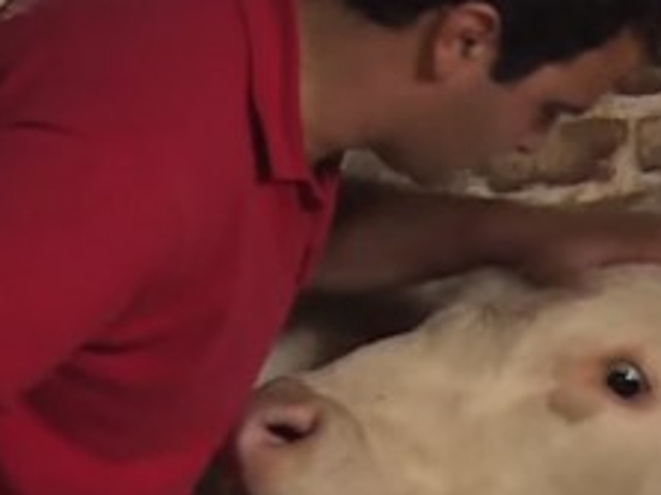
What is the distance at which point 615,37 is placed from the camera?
178 centimetres

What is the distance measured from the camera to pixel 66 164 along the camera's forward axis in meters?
1.63

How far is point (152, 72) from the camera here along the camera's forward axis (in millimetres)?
1714

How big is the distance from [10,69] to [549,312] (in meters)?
0.54

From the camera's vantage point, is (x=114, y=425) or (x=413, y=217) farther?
(x=413, y=217)

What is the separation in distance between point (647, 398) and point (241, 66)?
0.51m

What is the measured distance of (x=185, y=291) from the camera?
1769 millimetres

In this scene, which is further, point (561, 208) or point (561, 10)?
point (561, 208)

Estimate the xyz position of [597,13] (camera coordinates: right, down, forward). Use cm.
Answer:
(17, -15, 174)

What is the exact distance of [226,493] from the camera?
2.21 meters

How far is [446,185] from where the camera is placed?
2385mm

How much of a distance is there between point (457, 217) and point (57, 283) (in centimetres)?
63

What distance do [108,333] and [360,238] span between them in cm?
45

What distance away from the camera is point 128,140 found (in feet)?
5.47

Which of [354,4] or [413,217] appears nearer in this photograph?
[354,4]

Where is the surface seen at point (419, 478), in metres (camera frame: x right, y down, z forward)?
(0.06, 0.17, 2.05)

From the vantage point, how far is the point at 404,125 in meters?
1.81

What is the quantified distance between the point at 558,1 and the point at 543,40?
31 millimetres

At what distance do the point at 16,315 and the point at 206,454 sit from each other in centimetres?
36

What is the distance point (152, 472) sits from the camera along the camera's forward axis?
1896 mm

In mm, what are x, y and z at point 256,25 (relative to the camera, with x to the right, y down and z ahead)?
(-46, -140, 1775)
